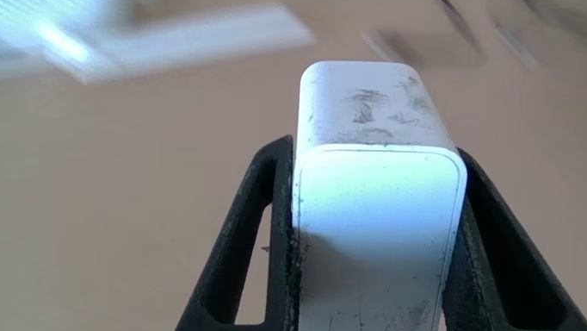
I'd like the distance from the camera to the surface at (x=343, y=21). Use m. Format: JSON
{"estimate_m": 0.487}
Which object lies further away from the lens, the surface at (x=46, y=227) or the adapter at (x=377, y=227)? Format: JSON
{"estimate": "surface at (x=46, y=227)"}
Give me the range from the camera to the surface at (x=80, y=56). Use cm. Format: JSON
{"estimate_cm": 36.5}
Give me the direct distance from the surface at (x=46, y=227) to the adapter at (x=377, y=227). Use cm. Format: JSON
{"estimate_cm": 28.0}
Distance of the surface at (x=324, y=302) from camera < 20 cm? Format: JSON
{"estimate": true}
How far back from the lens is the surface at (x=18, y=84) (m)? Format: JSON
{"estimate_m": 0.362}
